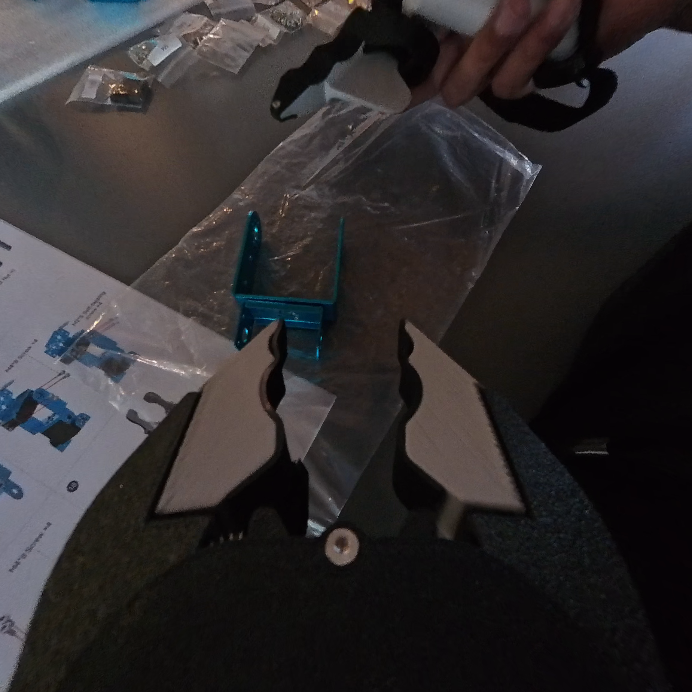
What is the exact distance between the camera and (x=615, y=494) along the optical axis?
0.127m

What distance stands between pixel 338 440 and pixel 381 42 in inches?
8.95

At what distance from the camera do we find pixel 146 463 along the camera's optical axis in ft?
0.227

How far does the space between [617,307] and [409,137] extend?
0.620 feet

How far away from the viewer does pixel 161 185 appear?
21.7 cm

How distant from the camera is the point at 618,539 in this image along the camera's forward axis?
0.126 metres

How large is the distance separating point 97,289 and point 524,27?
278mm

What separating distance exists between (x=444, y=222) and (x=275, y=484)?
203 mm

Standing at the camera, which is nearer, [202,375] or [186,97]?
[202,375]

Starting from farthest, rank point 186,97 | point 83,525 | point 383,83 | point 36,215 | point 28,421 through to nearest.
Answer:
1. point 186,97
2. point 36,215
3. point 383,83
4. point 28,421
5. point 83,525

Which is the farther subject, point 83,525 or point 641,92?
point 641,92

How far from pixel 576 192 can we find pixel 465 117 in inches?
4.13

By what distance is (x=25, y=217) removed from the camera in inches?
8.05

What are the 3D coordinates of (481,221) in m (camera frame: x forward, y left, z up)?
(0.212, -0.095, 0.086)

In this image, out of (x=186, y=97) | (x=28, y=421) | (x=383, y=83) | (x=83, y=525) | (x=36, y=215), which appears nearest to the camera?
(x=83, y=525)

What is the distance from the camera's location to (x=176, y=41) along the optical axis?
0.255 metres

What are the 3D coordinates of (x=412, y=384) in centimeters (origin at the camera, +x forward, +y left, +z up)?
(10.2, -2.3, -1.3)

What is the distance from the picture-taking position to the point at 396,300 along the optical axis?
0.620 feet

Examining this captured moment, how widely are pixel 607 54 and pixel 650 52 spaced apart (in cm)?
19.1

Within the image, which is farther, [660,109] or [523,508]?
[660,109]

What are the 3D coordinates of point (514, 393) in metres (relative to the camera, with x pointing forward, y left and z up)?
(0.170, -0.096, -0.027)

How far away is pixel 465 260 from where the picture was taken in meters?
0.200

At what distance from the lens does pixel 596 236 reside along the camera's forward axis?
0.210 metres
